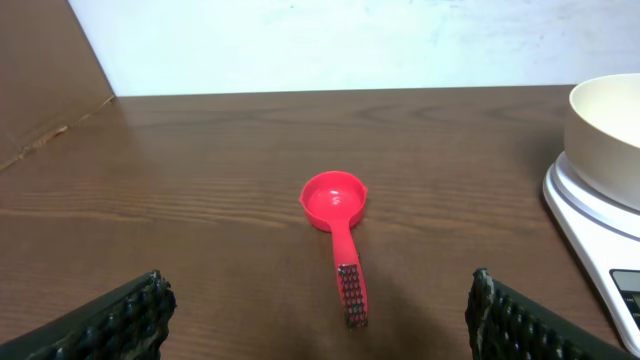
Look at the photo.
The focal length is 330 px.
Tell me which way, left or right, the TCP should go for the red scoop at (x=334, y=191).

Right!

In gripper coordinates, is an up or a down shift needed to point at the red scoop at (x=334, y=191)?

For pointing at the red scoop at (x=334, y=191), the required vertical shift in the gripper's own frame is down.

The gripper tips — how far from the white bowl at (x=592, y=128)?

The fingertips are 27.1 cm from the white bowl at (x=592, y=128).

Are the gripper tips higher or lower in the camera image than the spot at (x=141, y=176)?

The gripper tips are lower in the camera image.

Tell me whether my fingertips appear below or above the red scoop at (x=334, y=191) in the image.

The fingertips appear below the red scoop at (x=334, y=191) in the image.

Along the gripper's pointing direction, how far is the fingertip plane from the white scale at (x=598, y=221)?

16.1 cm or so.

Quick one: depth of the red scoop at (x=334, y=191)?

34.1 cm, roughly.

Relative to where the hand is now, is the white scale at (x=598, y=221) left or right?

Right, that's it.

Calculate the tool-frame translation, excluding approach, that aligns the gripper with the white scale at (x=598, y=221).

The in-plane displacement from the gripper axis to the white scale at (x=598, y=221) amounts to 23.6 cm to the right and 8.0 cm down.

